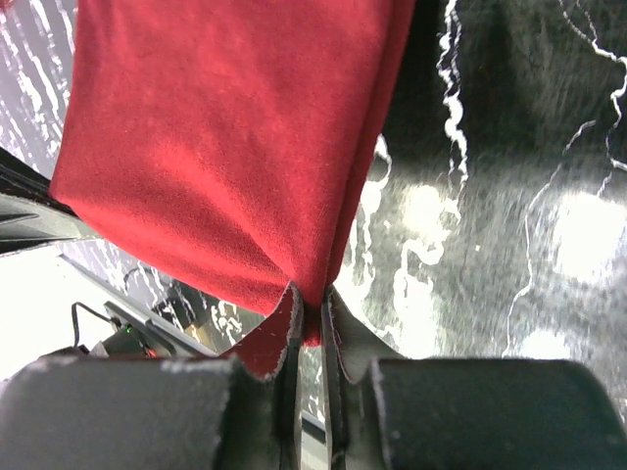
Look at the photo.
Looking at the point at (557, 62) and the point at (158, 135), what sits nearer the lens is the point at (557, 62).
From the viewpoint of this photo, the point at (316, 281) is fourteen centimetres away.
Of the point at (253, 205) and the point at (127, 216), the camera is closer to the point at (253, 205).
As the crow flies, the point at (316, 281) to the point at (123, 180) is thirteen centimetres.
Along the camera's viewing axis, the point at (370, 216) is twenty-two centimetres out.
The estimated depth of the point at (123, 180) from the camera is twenty centimetres.
